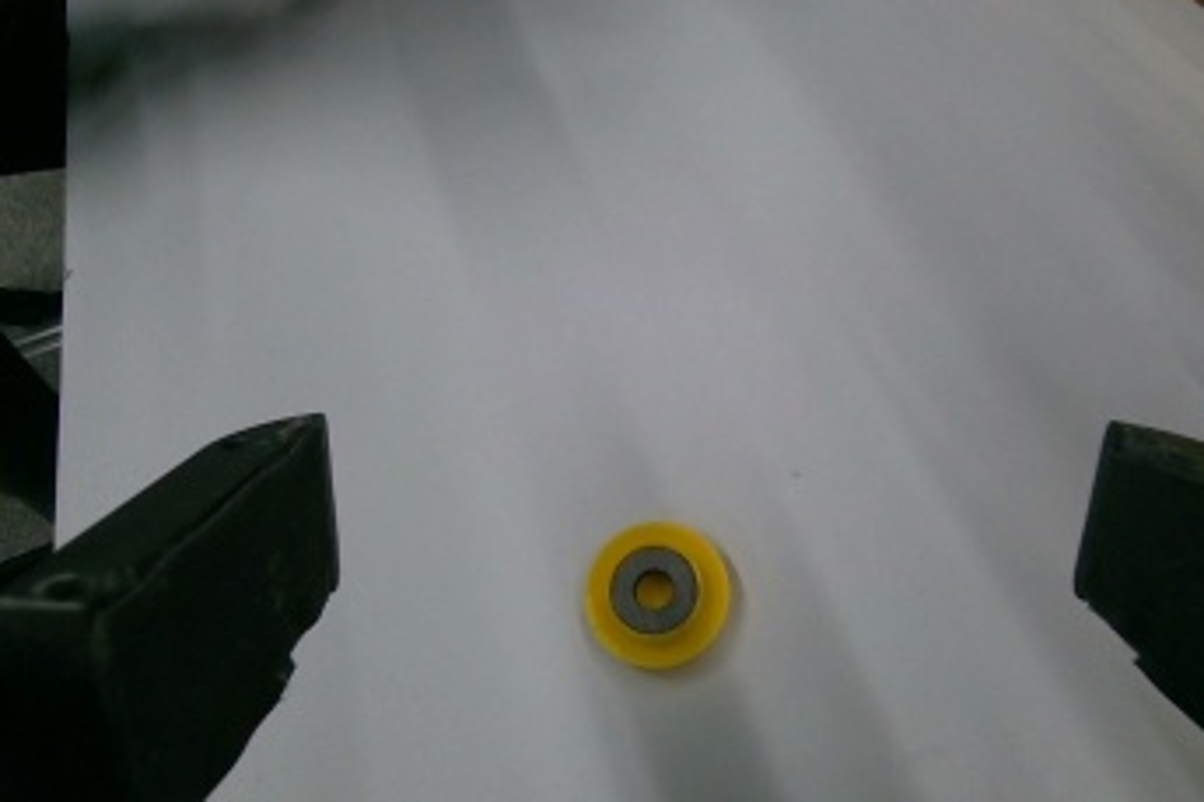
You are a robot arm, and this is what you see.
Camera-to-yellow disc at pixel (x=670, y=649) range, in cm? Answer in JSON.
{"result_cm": 15.0}

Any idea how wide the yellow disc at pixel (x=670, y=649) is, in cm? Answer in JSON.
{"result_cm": 2.9}

